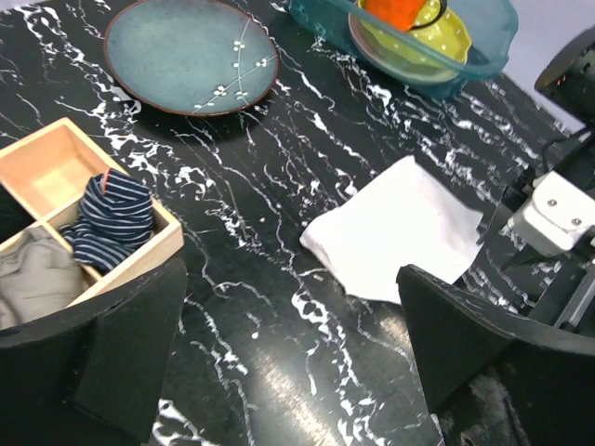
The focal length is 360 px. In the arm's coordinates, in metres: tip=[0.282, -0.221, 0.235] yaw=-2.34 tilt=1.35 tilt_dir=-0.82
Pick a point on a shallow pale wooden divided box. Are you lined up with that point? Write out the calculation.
Shallow pale wooden divided box: pixel (46, 169)
Spot straight below the gripper: (243, 352)
Offset right in the image ≈ -0.213 m
Offset up in the image ≈ 0.164 m
Image right, in the arm's axes = (cos(yaw), sin(yaw)) = (cos(-2.34), sin(-2.34)) = (-0.696, -0.718)
Image up, in the arm's axes = (-sin(yaw), cos(yaw)) = (0.718, -0.696)
Move = offset right * image right + offset up * image up = -0.213 * (-0.696, -0.718) + 0.164 * (0.718, -0.696) = (0.266, 0.039) m
Goal = tip + move = (0.282, -0.221) + (0.266, 0.039) = (0.548, -0.182) m
Distance to move = sqrt(0.266^2 + 0.039^2) = 0.269 m
Lined up (within 0.02 m)? 0.269 >= 0.02, so no
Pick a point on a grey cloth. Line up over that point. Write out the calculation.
Grey cloth: pixel (40, 276)
Spot straight below the gripper: (243, 352)
Offset right in the image ≈ -0.167 m
Offset up in the image ≈ 0.042 m
Image right, in the arm's axes = (cos(yaw), sin(yaw)) = (cos(-2.34), sin(-2.34)) = (-0.696, -0.718)
Image up, in the arm's axes = (-sin(yaw), cos(yaw)) = (0.718, -0.696)
Move = offset right * image right + offset up * image up = -0.167 * (-0.696, -0.718) + 0.042 * (0.718, -0.696) = (0.146, 0.091) m
Goal = tip + move = (0.282, -0.221) + (0.146, 0.091) = (0.428, -0.130) m
Distance to move = sqrt(0.146^2 + 0.091^2) = 0.172 m
Already lined up (within 0.02 m)? 0.172 >= 0.02, so no
